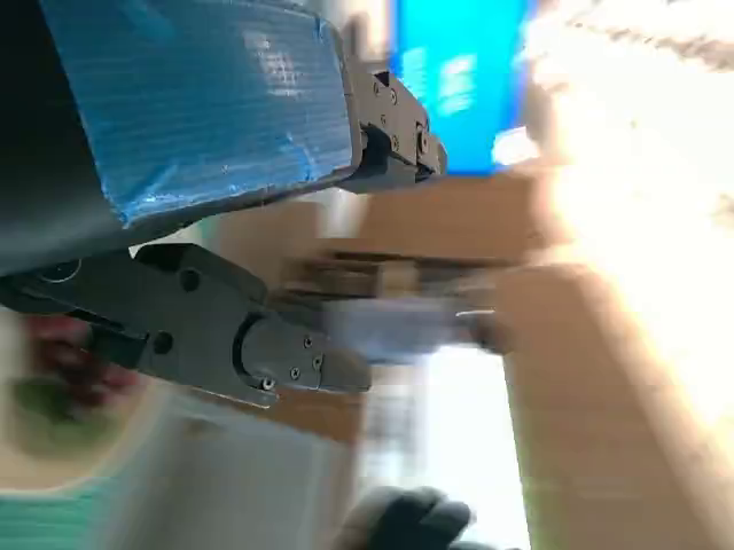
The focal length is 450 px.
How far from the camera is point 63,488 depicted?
295 mm

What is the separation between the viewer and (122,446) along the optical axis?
0.342 meters

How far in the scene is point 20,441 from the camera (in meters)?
0.284
